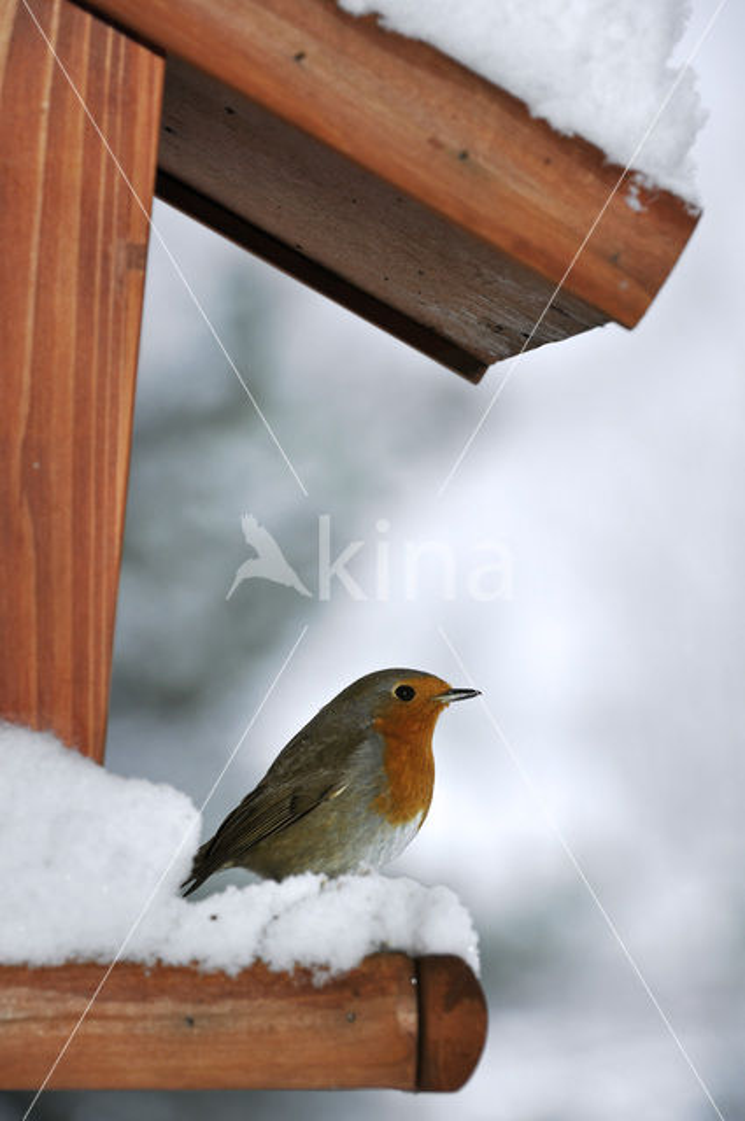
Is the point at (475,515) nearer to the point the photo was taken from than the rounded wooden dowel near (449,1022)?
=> no
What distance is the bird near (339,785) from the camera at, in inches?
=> 31.7 in
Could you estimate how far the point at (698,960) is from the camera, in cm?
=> 116.3 cm
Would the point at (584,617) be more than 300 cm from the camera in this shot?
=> no
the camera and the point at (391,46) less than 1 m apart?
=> yes
